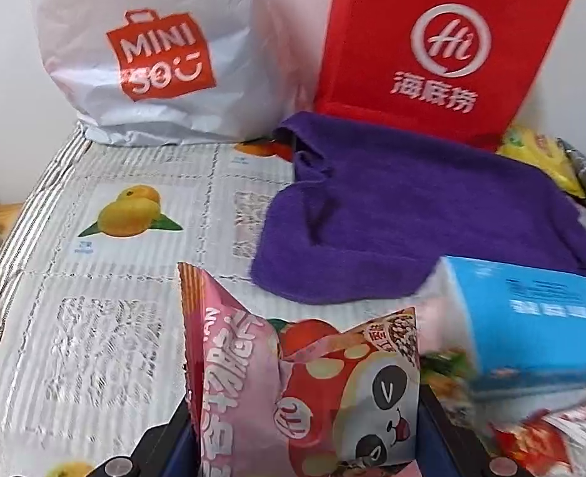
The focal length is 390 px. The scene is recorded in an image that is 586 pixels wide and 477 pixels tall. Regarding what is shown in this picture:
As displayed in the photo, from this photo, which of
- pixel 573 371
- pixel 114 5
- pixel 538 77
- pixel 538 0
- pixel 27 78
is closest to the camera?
pixel 573 371

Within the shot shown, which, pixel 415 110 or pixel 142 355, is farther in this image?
pixel 415 110

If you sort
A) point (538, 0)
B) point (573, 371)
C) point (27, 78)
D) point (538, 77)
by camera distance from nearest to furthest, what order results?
point (573, 371) < point (538, 0) < point (27, 78) < point (538, 77)

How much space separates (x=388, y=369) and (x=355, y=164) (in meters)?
0.334

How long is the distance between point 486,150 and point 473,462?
0.441 meters

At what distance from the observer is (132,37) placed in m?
0.296

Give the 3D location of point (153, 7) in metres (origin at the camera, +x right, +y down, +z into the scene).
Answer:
(-0.117, -0.199, 0.267)

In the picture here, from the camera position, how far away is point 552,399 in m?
0.233

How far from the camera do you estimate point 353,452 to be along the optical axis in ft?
0.266

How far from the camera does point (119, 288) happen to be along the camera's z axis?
0.838ft

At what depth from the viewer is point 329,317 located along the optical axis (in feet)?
0.862

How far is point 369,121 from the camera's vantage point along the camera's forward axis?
1.362 ft

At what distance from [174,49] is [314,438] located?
1.124 feet

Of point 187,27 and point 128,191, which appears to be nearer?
point 187,27

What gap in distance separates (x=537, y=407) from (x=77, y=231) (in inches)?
15.56

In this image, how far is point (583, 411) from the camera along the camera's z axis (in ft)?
0.660

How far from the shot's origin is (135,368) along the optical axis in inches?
8.45

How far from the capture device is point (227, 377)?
0.276ft

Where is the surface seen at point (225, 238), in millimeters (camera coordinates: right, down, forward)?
(-54, 0, 303)

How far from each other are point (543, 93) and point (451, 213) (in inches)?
13.93

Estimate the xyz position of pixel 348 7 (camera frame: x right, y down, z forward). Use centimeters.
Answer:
(5.0, -22.9, 32.7)

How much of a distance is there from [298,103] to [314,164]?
119 mm

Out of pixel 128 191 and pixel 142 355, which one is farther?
pixel 128 191
